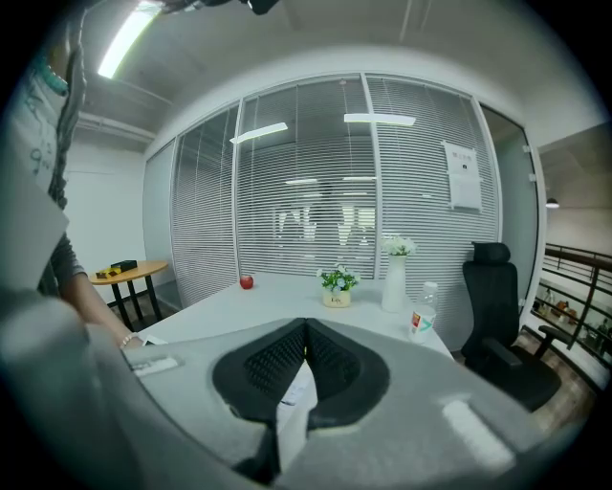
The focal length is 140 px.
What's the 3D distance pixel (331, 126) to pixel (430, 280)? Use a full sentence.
The straight-line distance between pixel (331, 126) and pixel (430, 280) is 1352 millimeters.
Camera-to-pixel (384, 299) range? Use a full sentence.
From the viewpoint of this photo, pixel (384, 299) is 557 millimeters away.
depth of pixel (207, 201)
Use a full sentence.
From where the picture was taken, pixel (207, 201) is about 1248 millimeters away.
